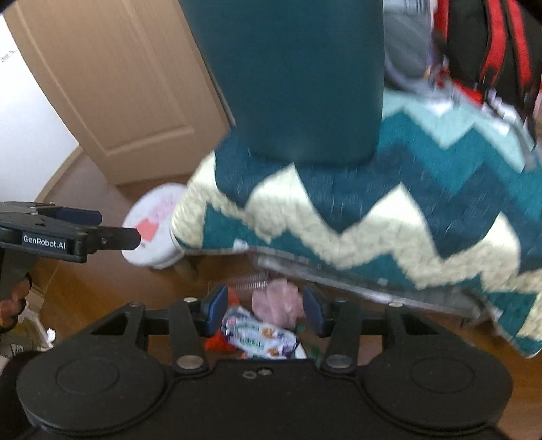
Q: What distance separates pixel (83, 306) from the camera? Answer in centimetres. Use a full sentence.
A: Looking through the camera, pixel (83, 306) is about 80.7 cm away.
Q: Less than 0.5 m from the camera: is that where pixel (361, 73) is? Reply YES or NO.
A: YES
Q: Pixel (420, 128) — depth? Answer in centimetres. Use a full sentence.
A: Relative to the camera, pixel (420, 128) sits at a depth of 33.2 cm.
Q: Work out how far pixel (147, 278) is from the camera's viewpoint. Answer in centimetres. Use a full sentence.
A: The distance from the camera to pixel (147, 278) is 79.9 cm.
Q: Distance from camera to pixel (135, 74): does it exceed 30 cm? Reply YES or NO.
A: YES
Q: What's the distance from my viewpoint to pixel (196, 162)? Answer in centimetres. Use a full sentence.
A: Relative to the camera, pixel (196, 162) sits at a depth of 101.0 cm.
